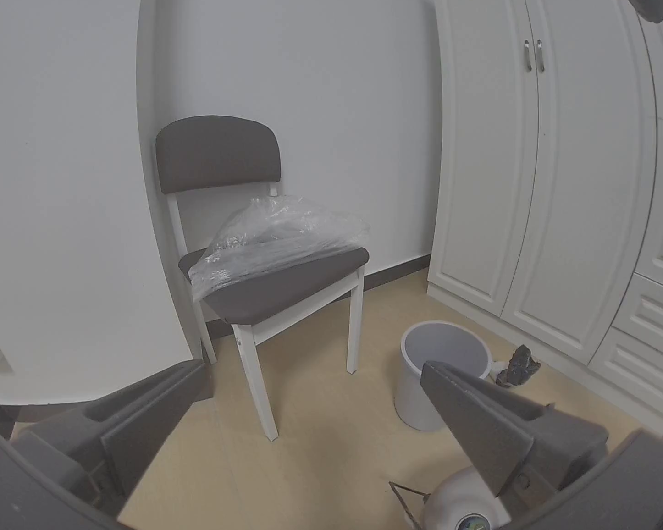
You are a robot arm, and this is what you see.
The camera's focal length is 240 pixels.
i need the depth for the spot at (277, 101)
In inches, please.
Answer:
About 27.1 inches.
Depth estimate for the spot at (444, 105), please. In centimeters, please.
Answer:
Depth: 81.0 centimeters.
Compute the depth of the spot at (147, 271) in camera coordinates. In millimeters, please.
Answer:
I'd say 439 millimeters.
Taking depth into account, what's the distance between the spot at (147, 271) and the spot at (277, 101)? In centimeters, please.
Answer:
Around 67.3 centimeters.
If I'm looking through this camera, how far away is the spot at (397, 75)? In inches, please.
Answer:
Maybe 34.8 inches.
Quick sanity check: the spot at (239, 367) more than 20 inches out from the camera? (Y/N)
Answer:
Y.
